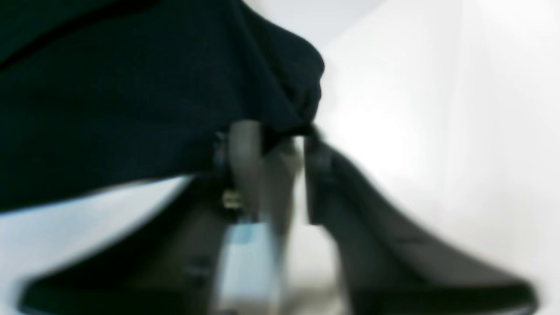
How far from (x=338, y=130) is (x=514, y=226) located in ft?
0.391

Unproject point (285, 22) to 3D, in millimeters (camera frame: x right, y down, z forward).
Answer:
(2, -69, 121)

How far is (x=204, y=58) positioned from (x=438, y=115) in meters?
0.127

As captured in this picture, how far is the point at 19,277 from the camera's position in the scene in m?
0.097

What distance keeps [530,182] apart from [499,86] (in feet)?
0.195

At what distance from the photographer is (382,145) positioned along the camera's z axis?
126mm

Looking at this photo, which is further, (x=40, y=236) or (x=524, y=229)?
(x=524, y=229)

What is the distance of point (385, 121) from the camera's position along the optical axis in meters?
0.127

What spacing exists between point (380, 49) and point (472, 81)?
0.059 metres

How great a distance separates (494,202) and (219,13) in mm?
178

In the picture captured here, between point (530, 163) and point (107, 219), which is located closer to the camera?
point (107, 219)

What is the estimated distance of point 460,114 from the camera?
0.442 ft

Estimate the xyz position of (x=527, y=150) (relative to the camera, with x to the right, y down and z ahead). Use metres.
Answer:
(0.147, -0.005, 0.141)

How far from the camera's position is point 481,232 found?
13.2 centimetres

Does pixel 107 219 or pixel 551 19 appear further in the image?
pixel 551 19

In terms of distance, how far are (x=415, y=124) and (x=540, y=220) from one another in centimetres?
9.9

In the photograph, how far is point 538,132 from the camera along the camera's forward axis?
0.143 metres

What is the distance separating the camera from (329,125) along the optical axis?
120mm

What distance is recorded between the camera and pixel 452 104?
0.134 metres

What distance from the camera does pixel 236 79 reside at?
0.113 metres

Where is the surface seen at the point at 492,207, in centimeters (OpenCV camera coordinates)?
(12.0, 2.8, 13.5)
